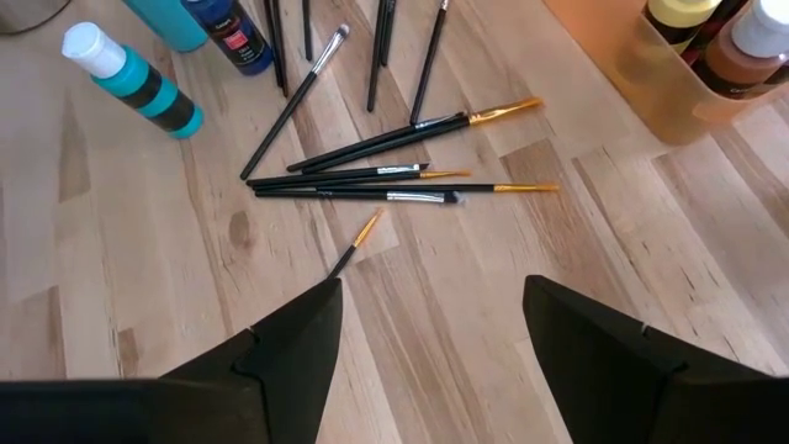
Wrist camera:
- In the left-right direction, how far is the white cap near (91, 48) from the fingers?
- Left by 20.2 cm
- Is the translucent orange tray near (674, 104) on the left or right of the gripper as seen in the photo?
- Right
- What vertical jog, in the gripper's frame, puts the fingertips in line with the translucent orange tray near (674, 104)?
- Up by 3.8 cm
- Up or down from the gripper's aim in the wrist cam: how far to the white cap near (91, 48)?
- Up by 7.0 cm
